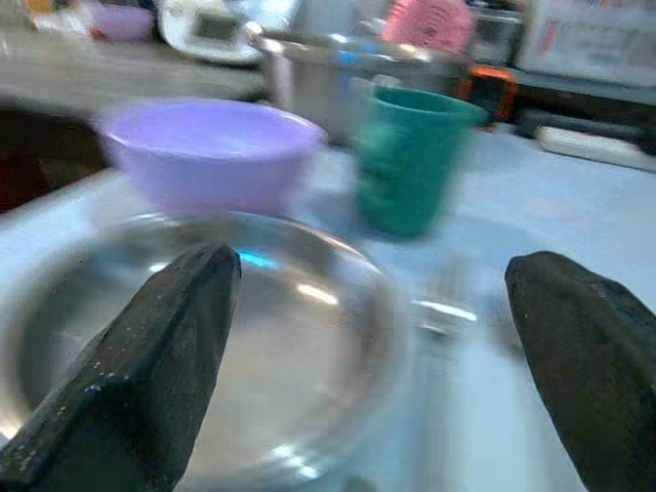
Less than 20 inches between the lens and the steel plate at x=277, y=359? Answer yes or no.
yes

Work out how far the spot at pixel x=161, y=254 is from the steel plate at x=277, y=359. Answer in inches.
about 3.5 inches

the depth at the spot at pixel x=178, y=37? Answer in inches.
about 33.5 inches

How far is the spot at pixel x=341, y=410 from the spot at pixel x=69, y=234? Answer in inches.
about 8.4 inches

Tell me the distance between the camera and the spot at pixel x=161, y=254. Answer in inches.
about 9.0 inches

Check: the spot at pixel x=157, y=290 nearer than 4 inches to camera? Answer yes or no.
yes

